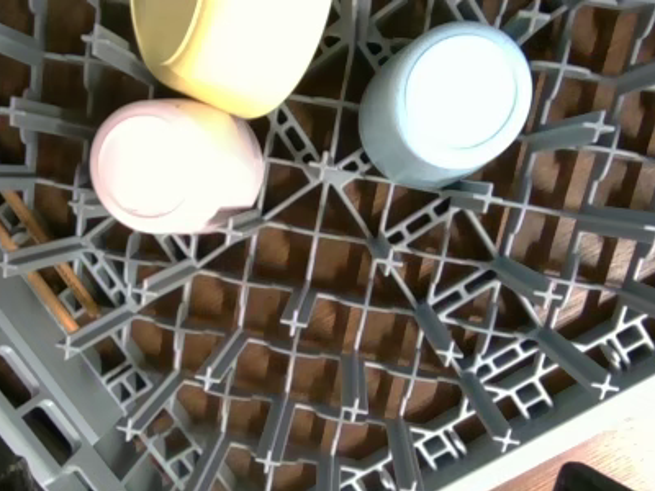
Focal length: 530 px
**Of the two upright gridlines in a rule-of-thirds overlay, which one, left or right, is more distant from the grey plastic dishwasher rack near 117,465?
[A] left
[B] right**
[B] right

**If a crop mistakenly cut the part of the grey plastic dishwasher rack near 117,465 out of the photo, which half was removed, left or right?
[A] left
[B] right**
[A] left

